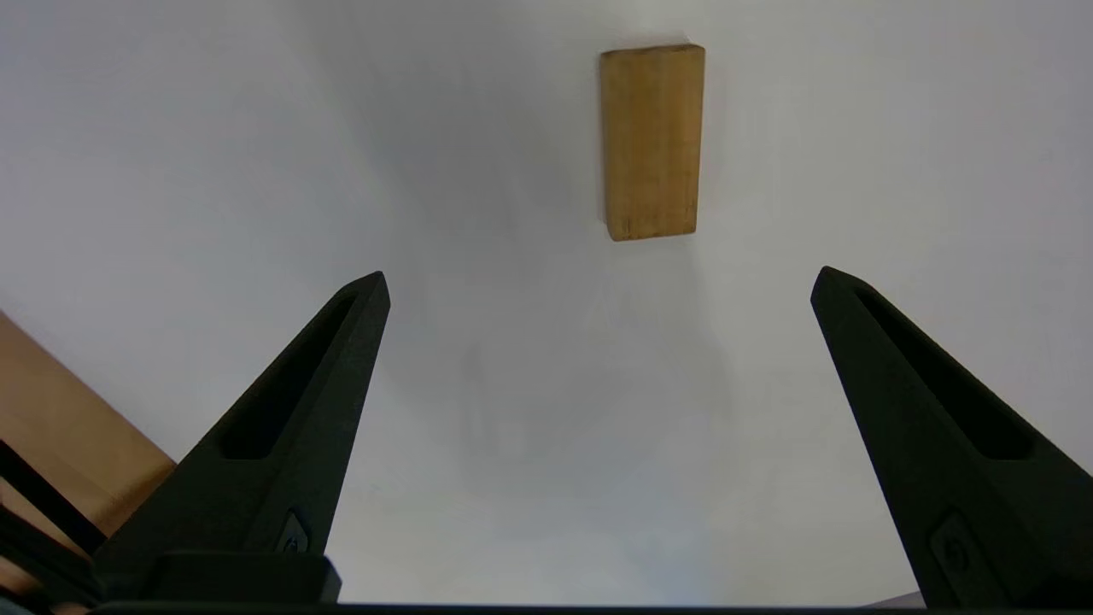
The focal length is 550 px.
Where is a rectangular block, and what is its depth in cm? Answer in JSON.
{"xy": [651, 78], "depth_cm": 18.3}
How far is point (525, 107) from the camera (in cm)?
20.7
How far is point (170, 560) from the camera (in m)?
0.06
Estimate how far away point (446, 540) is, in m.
0.32
